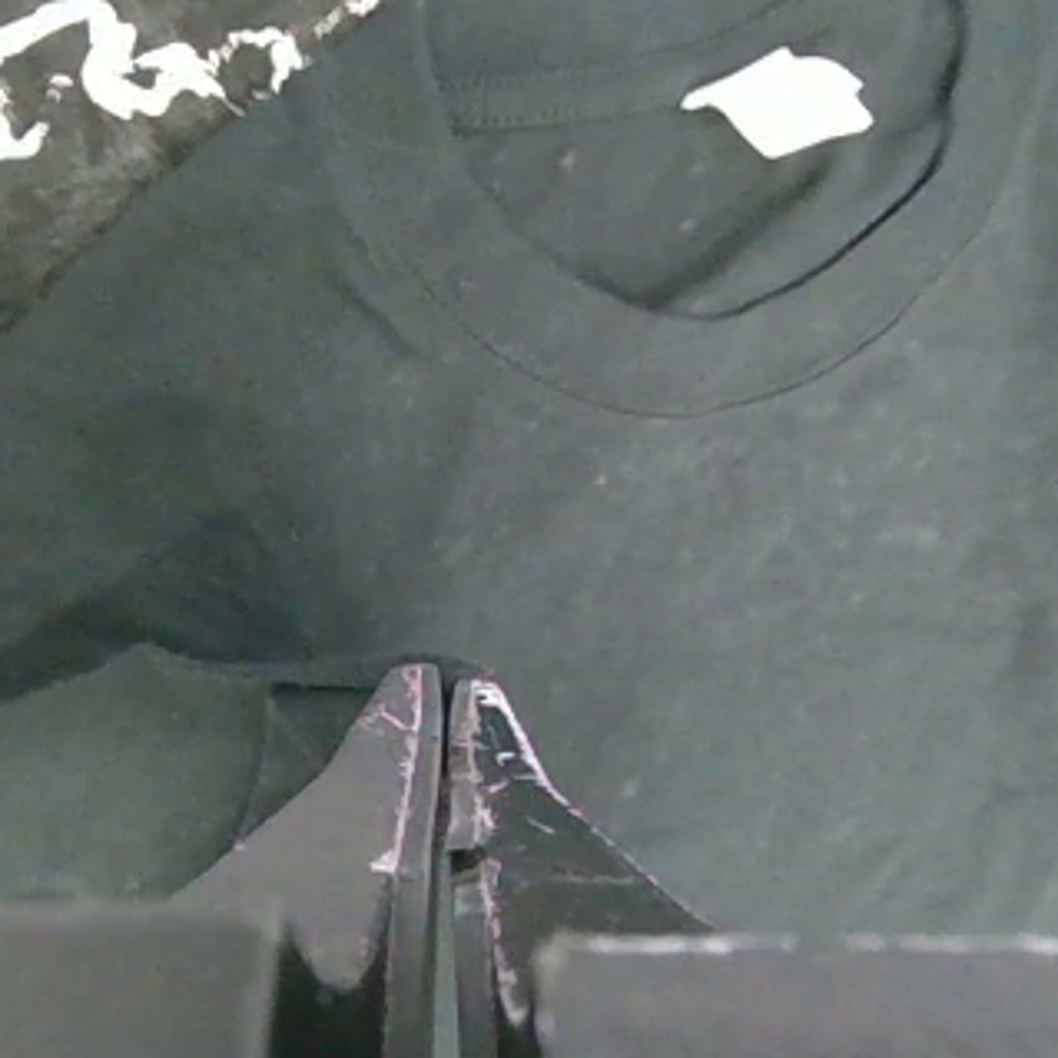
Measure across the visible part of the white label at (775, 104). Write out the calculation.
True size ≈ 2.1 cm
Opposite edges: (761, 61), (791, 152)
Apparent size = √((791 − 761)² + (152 − 61)²) = 96 px
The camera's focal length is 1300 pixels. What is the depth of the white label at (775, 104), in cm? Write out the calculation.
Distance from the camera = focal length × true size / apparent size = 1300 × 2.1 / 96 = 28.4 cm
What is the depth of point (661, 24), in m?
0.275
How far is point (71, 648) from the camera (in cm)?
24.8
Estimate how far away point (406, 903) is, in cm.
8.6
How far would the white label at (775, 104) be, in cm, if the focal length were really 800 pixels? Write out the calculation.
Distance from the camera = focal length × true size / apparent size = 800 × 2.1 / 96 = 17.5 cm
